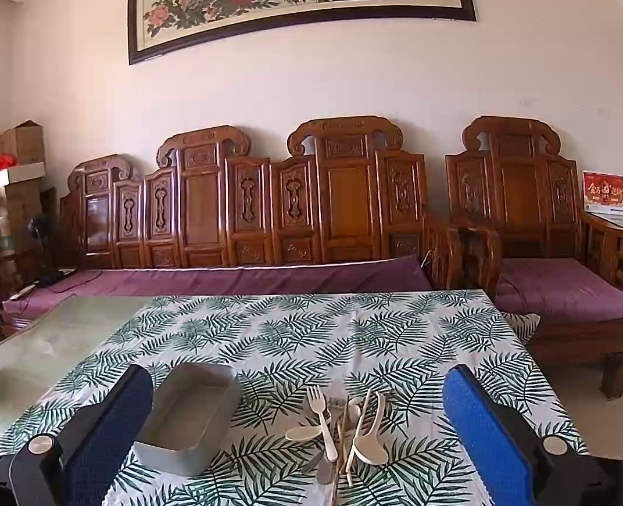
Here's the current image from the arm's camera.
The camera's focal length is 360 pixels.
From the lens, the point at (562,44) is about 1.262m away.
The vector from the point at (3,197) to the point at (562,44) has a length of 3.173m.
Taking the point at (243,477) as the reference, the point at (249,432) is farther away by 0.086m.
Measured point to point, the point at (243,477) and the point at (592,344) are 1.150m apart.
The camera is separated from the point at (448,266) by 1.039m.
